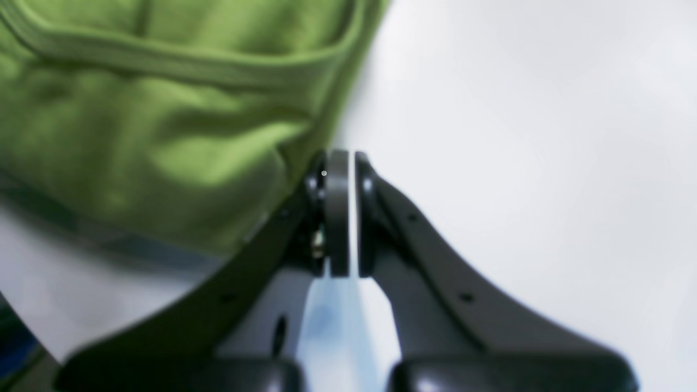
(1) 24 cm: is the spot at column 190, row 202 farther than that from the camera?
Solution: no
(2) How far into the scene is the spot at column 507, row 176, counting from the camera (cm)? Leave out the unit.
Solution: 16.1
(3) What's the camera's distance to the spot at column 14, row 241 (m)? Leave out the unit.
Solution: 0.137
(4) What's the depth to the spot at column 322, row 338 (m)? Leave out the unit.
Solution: 0.152
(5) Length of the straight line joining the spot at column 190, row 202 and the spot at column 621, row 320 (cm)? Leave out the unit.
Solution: 23.3
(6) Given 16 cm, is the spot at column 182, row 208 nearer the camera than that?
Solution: yes
